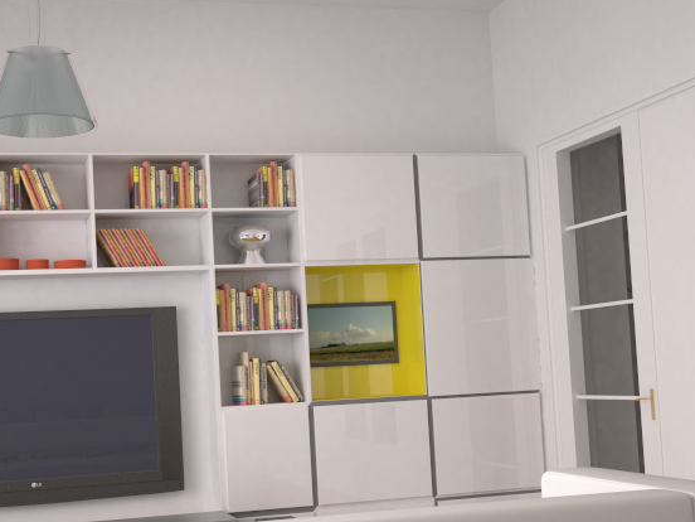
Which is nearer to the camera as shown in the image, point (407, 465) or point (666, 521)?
point (666, 521)

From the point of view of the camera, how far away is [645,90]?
5854 millimetres

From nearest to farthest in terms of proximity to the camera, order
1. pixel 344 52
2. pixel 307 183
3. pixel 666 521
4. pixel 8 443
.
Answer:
pixel 666 521 < pixel 8 443 < pixel 307 183 < pixel 344 52

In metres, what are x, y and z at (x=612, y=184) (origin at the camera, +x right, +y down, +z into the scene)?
(1.64, -0.47, 7.06)

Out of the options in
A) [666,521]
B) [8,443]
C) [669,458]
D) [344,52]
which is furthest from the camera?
[344,52]

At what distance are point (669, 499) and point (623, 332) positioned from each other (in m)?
4.29

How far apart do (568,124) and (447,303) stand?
4.13 feet

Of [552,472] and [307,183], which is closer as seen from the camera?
[552,472]

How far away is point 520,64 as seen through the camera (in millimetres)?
7125

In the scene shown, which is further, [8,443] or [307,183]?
[307,183]

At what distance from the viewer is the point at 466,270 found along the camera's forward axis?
6.86 metres

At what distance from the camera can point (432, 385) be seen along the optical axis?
22.0ft

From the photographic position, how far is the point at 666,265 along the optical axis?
5696 mm

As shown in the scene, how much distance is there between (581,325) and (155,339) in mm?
2495

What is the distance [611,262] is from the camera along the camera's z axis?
7003mm

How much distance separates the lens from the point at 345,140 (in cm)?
712

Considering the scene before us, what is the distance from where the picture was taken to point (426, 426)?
6665 millimetres

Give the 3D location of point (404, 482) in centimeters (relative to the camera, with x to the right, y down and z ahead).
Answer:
(34, 131, 659)

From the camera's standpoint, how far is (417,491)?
661 centimetres

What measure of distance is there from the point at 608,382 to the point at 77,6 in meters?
3.94

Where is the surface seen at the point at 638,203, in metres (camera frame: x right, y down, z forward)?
(1.50, -0.29, 5.90)

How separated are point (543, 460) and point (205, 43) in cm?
329

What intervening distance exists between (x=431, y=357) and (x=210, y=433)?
1391 millimetres
